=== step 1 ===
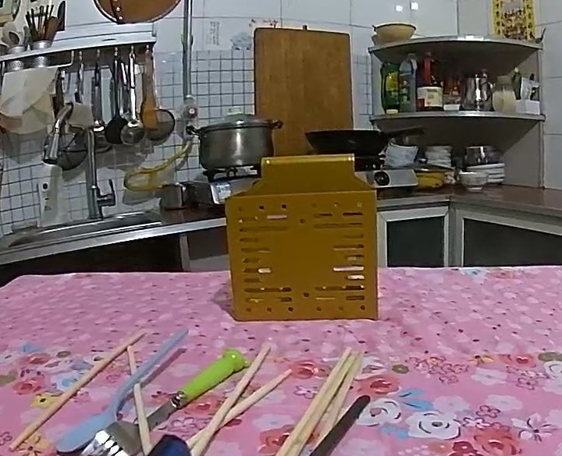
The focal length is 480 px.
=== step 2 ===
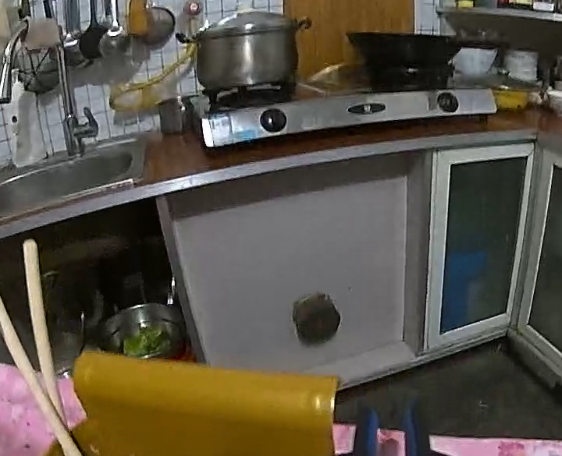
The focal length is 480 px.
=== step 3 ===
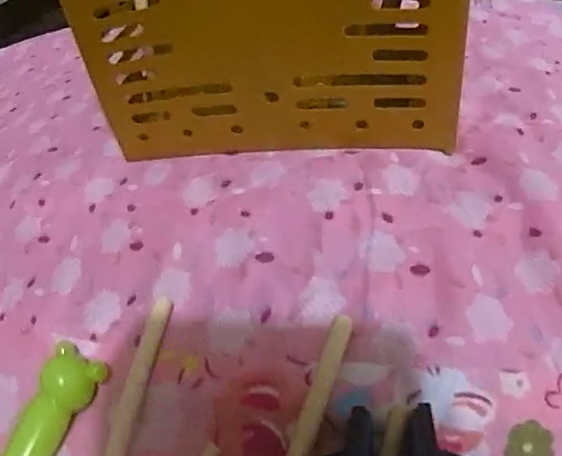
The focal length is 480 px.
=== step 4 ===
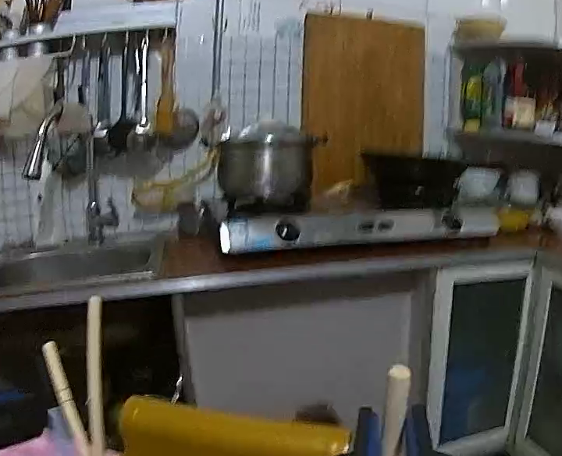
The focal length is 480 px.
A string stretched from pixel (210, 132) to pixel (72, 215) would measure 19.6 inches.
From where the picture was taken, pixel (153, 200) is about 55.8 inches away.
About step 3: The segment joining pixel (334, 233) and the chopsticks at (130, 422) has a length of 3.6 inches.
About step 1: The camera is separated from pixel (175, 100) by 69.7 inches.
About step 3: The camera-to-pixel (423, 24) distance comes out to 6.0 inches.
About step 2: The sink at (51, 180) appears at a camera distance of 42.0 inches.
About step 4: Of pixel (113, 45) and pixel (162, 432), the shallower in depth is pixel (162, 432).
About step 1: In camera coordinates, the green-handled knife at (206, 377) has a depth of 13.8 inches.
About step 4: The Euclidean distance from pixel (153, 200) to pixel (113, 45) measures 19.3 inches.
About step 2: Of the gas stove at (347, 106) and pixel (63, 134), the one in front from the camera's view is the gas stove at (347, 106).
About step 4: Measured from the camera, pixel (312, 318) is 43.3 inches away.
